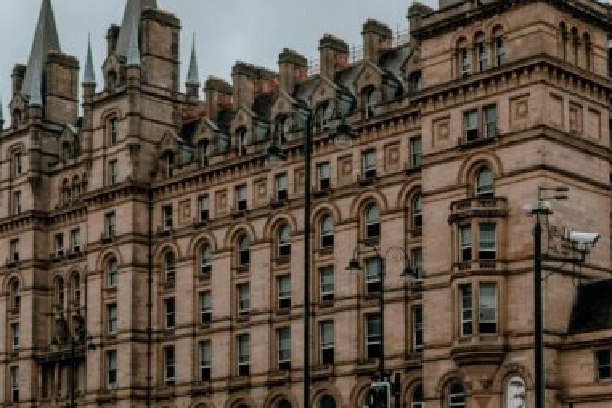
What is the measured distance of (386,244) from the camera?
73073mm

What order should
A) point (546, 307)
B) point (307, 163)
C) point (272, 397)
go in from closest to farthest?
point (307, 163)
point (546, 307)
point (272, 397)

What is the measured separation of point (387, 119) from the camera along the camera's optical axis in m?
73.7

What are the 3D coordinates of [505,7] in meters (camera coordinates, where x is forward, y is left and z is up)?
(66.79, -8.42, 8.33)

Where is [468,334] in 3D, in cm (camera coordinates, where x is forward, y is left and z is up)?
(6580, -679, -549)

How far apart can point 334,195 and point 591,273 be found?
1447cm

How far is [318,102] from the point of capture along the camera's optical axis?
255 ft

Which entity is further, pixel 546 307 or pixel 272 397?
pixel 272 397

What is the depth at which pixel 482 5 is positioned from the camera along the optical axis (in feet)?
222

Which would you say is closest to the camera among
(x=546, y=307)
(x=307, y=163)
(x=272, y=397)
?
(x=307, y=163)

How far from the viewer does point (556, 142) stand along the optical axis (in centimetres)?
6551

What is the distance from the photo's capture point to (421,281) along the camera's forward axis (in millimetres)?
69871

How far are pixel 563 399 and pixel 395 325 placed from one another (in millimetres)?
10130

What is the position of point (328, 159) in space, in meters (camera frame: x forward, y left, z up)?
(76.74, -1.10, 2.16)

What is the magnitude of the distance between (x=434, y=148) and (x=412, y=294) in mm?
6886

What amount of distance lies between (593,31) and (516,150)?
23.0ft

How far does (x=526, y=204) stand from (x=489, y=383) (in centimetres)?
749

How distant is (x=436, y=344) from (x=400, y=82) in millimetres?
13691

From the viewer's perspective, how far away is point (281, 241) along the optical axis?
259ft

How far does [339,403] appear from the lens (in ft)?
242

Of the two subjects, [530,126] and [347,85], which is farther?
[347,85]

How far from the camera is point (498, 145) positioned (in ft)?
217

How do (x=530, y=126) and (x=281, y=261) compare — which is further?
(x=281, y=261)
